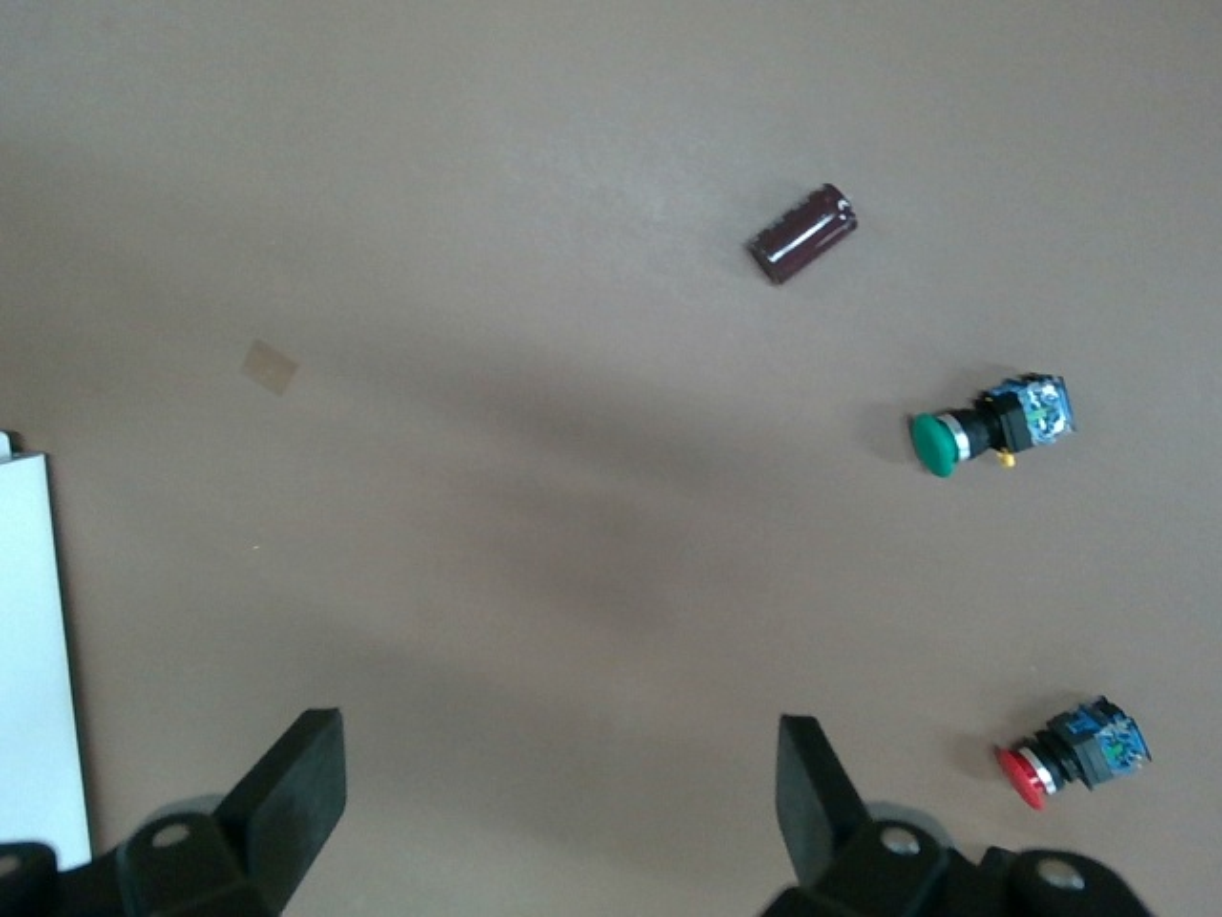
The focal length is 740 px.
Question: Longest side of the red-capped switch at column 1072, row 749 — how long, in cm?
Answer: 8.0

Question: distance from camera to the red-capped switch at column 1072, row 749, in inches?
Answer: 17.8

